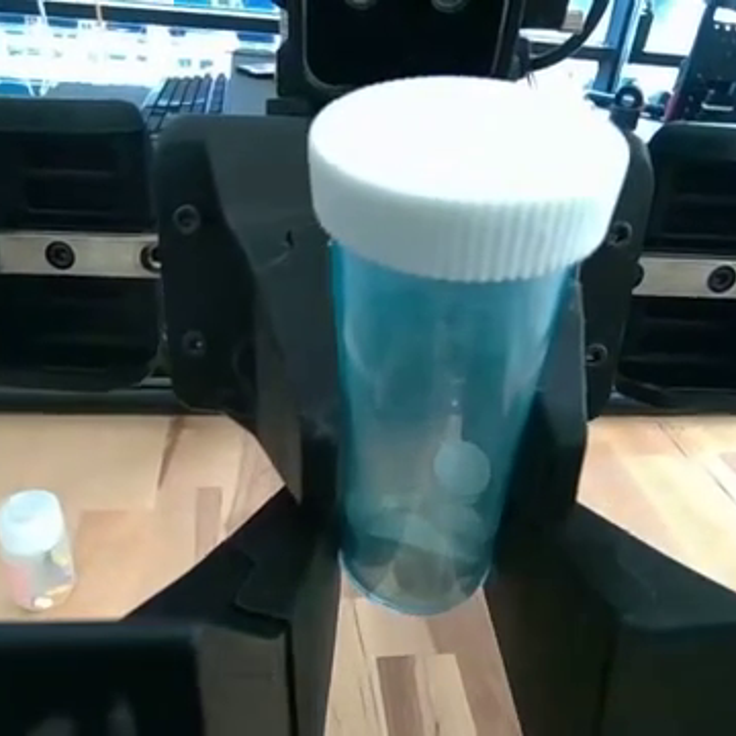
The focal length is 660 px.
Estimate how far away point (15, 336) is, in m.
0.143
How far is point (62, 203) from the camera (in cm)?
13.1
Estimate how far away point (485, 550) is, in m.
0.088
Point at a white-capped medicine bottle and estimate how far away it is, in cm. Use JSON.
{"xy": [31, 524], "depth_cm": 33.9}
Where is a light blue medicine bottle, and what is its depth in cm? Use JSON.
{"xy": [467, 166], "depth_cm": 6.3}
